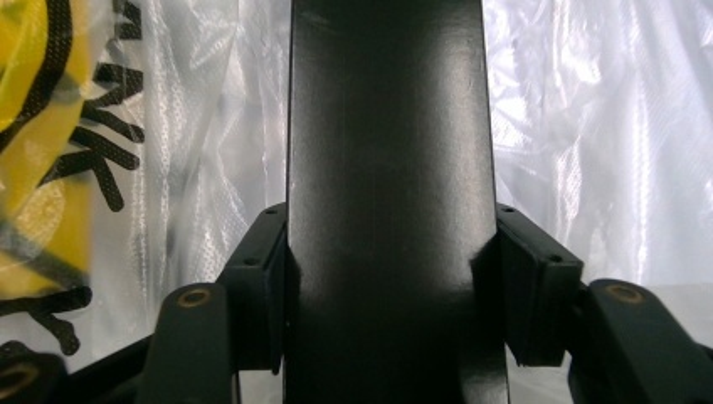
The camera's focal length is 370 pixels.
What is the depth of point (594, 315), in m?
0.061
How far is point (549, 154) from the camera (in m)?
0.149
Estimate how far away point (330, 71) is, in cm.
8.4
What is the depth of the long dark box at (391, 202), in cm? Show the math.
Actual size ≈ 4.5 cm
Opposite edges: (288, 202), (493, 202)
Size in pixels = 493 - 288 = 205 px
Distance = focal length · actual size / size in pixels = 370 · 4.5 / 205 = 8.1 cm
